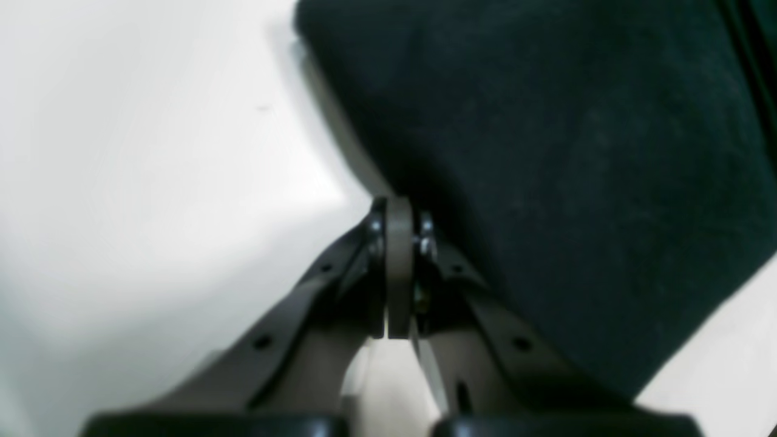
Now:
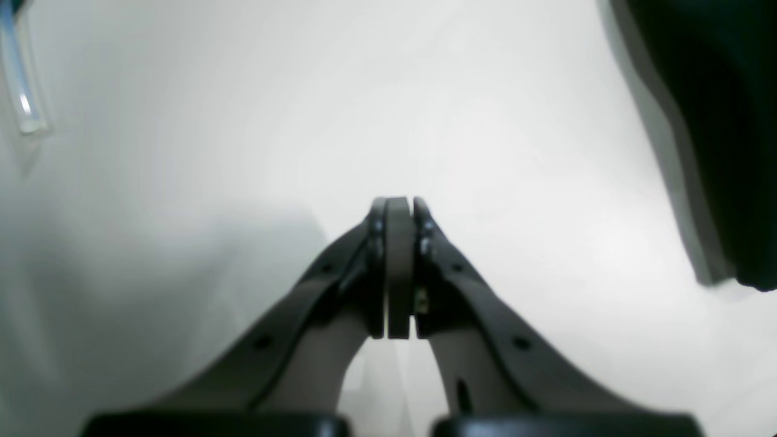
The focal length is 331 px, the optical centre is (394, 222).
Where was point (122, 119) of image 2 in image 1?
out of view
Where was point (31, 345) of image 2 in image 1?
out of view
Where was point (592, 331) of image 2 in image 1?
out of view
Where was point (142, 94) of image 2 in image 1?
out of view
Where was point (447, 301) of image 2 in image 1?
on the gripper
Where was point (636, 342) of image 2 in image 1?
out of view
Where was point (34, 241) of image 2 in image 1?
out of view
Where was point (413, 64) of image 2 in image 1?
out of view
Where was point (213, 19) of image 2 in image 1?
out of view
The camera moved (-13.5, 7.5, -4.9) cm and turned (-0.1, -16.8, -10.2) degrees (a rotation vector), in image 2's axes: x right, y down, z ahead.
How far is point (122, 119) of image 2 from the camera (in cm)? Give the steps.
Match in image 1: out of view, so can't triangulate
Estimated depth ≈ 17.7 cm
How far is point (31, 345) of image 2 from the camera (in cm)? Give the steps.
Match in image 1: out of view, so can't triangulate
Estimated depth ≈ 16.6 cm
